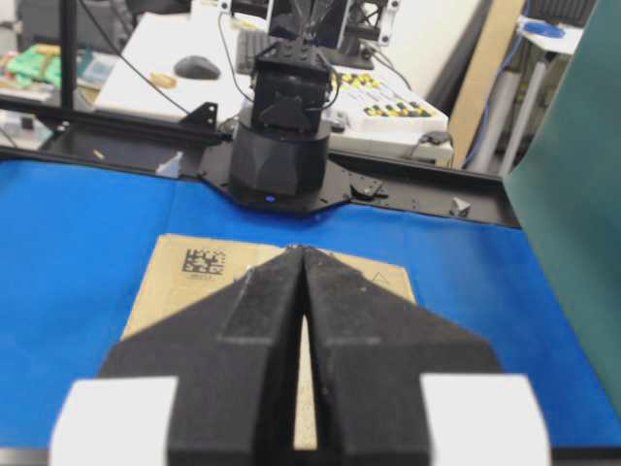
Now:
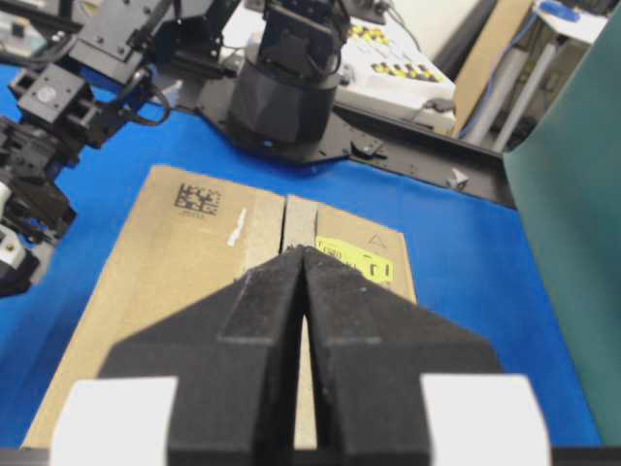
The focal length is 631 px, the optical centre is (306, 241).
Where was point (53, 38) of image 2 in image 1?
[59, 128]
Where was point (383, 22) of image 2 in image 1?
[371, 67]
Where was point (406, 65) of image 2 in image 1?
[397, 104]
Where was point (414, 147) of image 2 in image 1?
[414, 182]
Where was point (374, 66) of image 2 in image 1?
[366, 110]
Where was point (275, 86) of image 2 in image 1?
[269, 144]
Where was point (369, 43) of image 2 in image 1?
[359, 88]
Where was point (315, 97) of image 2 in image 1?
[310, 148]
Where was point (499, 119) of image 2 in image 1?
[502, 142]
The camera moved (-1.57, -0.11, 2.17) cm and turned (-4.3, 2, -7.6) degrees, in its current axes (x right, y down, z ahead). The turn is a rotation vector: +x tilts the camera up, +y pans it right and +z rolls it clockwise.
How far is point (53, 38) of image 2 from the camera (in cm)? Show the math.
Match in image 1: (59, 128)
Lens distortion: small
With the camera's turn undone = (59, 128) rotated by (4.3, -2, 7.6) degrees = (49, 42)
Disparity in x = 49 − 53 = -4 px, too small to triangulate
Depth by eye ≈ 87.5 cm
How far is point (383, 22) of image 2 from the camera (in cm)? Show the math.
Match in image 1: (371, 67)
Lens distortion: small
With the camera's turn undone = (371, 67) rotated by (4.3, -2, 7.6) degrees = (376, 25)
Disparity in x = 376 − 383 = -7 px, too small to triangulate
Depth by eye ≈ 153.1 cm
